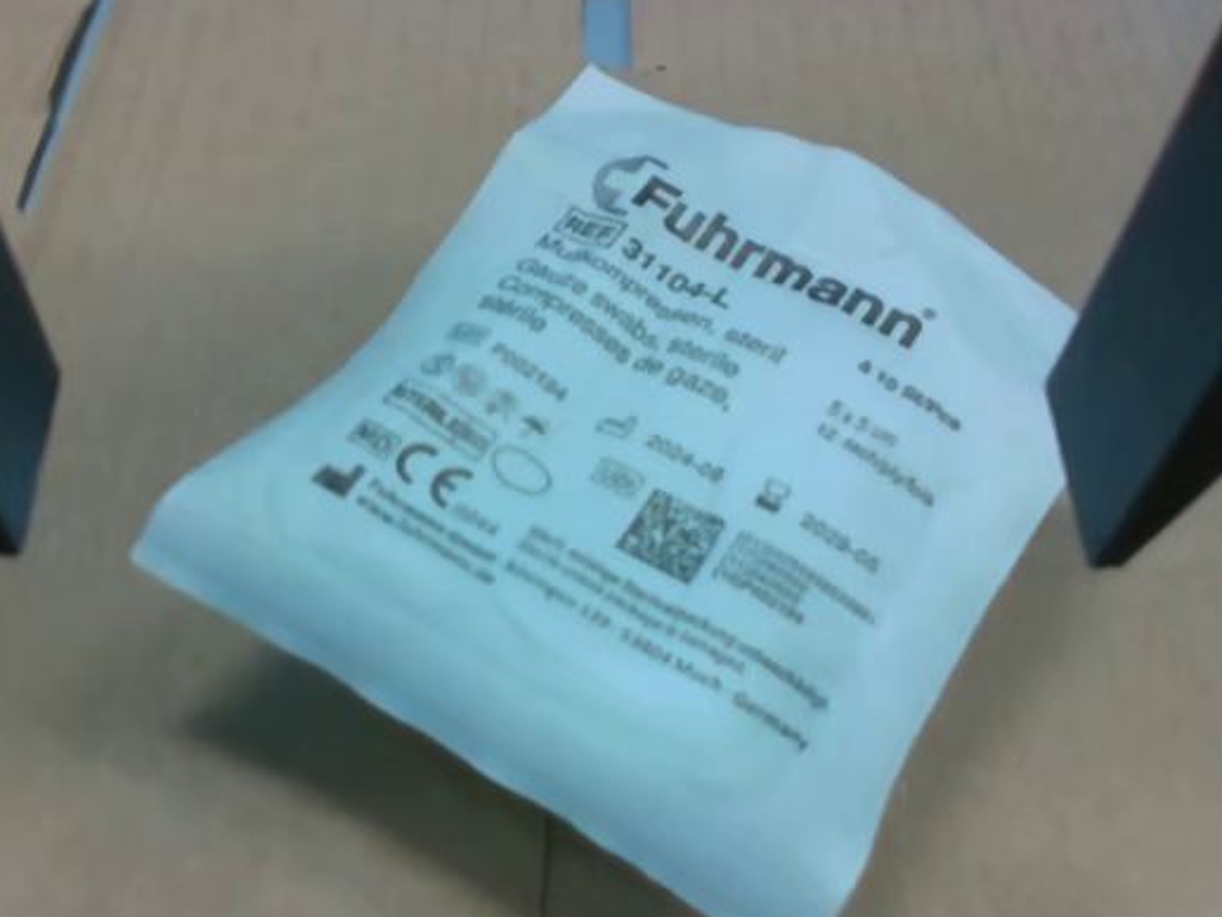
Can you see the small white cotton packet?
Yes.
